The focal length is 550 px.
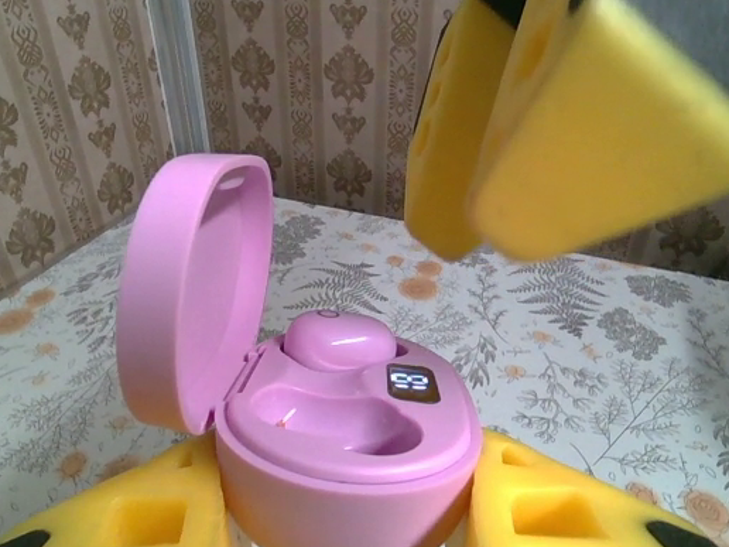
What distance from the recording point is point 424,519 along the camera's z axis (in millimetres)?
68

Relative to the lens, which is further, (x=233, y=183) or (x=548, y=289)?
(x=548, y=289)

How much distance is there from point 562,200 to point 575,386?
0.42 metres

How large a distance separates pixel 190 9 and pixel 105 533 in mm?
795

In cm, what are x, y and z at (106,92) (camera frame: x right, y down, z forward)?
(-32.9, -23.1, 67.8)

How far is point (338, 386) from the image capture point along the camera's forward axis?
0.09m

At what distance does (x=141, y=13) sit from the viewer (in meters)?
0.70

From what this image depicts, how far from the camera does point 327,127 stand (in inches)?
29.41

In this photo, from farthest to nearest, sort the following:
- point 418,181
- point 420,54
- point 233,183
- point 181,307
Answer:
1. point 420,54
2. point 418,181
3. point 233,183
4. point 181,307

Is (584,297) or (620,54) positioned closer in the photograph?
(620,54)

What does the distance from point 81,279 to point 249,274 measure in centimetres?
55.8

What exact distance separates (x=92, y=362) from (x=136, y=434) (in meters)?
0.10

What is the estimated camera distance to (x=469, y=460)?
0.07 m

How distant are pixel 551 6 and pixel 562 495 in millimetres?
68

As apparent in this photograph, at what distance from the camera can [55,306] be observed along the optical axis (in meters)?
0.55

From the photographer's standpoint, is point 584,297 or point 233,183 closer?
point 233,183

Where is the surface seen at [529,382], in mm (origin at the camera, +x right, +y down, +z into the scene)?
(138, 91, 470)

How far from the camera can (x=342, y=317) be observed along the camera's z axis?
0.341 feet

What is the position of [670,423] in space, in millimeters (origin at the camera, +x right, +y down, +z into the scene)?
(236, 116, 437)

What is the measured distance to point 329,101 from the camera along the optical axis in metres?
0.72

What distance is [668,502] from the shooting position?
379 millimetres

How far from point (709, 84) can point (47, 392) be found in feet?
1.66

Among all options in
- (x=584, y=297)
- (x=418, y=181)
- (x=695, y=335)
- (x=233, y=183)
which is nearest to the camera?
(x=233, y=183)
